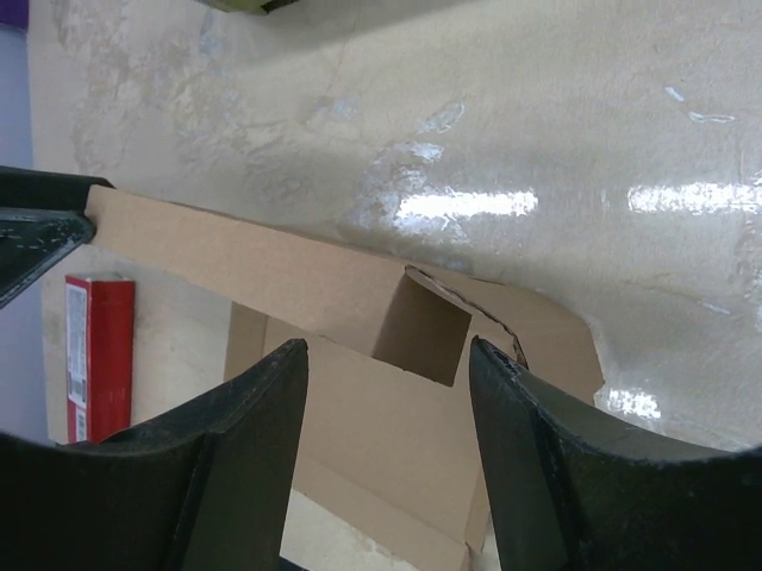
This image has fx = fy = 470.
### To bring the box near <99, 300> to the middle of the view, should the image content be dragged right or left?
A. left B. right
B.

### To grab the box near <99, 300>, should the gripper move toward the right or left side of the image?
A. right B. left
B.

